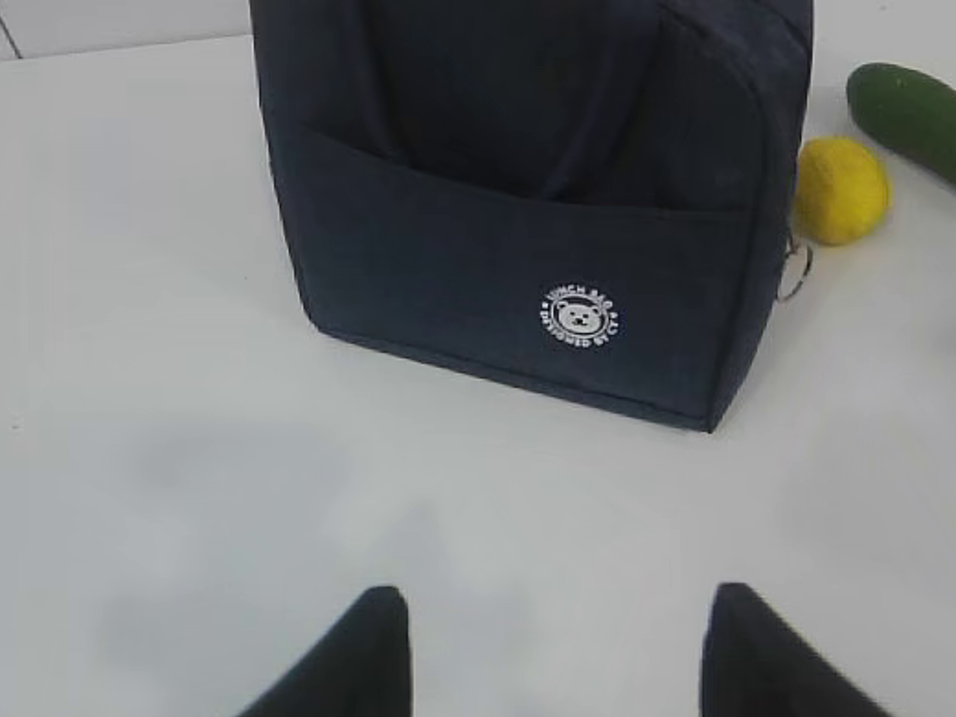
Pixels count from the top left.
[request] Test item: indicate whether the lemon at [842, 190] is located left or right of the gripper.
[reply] To reach the lemon at [842, 190], the hand has to go right.
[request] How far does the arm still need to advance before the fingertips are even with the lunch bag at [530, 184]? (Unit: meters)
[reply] The forward offset of the lunch bag at [530, 184] from the gripper's fingertips along the gripper's axis is 0.26 m.
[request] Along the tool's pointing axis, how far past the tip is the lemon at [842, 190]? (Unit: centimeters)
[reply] The forward distance from the fingertips along the gripper's pointing direction to the lemon at [842, 190] is 40 cm.
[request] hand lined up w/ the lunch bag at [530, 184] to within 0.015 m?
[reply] No
